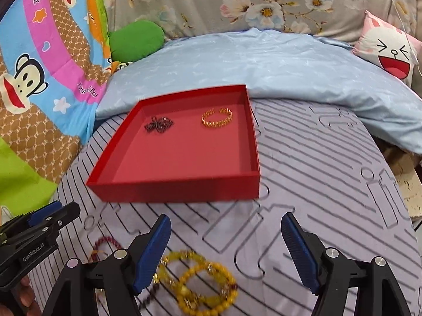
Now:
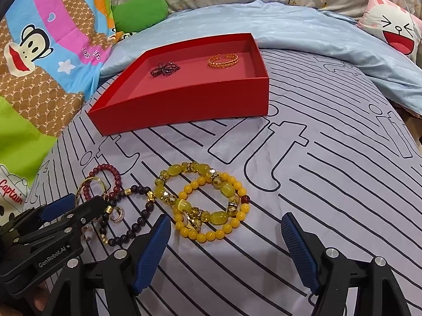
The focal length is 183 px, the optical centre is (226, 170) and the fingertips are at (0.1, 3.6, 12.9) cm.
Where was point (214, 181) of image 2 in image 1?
[209, 270]
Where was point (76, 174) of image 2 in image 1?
[82, 239]
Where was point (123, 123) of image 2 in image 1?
[122, 195]
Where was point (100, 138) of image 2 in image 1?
[100, 203]
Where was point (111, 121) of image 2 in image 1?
[109, 194]
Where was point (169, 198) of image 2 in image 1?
[172, 285]
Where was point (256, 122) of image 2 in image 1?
[247, 206]
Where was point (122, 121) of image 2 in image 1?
[121, 192]
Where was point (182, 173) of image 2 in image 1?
[181, 259]
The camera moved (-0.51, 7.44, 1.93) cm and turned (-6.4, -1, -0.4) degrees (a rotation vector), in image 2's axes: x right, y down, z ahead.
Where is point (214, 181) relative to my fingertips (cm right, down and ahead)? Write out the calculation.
Same point in image 1: (209, 270)
Lens distortion: too large to triangulate
Estimated depth ≈ 15.6 cm
Right of the camera = (x − centre x) × depth ÷ focal length = (214 − 226) × 15.6 ÷ 183 = -1.0 cm
Down from the camera = (y − centre y) × depth ÷ focal length = (181 − 170) × 15.6 ÷ 183 = 0.9 cm
From the fingertips = (right, down, depth) − fingertips = (-1.0, 0.9, 15.6) − (0.1, 3.6, 12.9) = (-1.1, -2.7, 2.7) cm
Would closing now pinch that exact spot? no
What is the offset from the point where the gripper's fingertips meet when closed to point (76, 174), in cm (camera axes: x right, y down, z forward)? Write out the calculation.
Same point in image 1: (82, 239)
Lens distortion: too large to triangulate
Estimated depth ≈ 19.7 cm
Right of the camera ≈ -21.4 cm
Down from the camera ≈ 0.5 cm
From the fingertips = (right, down, depth) − fingertips = (-21.4, 0.5, 19.7) − (0.1, 3.6, 12.9) = (-21.5, -3.1, 6.8) cm
Would closing now pinch that exact spot? no
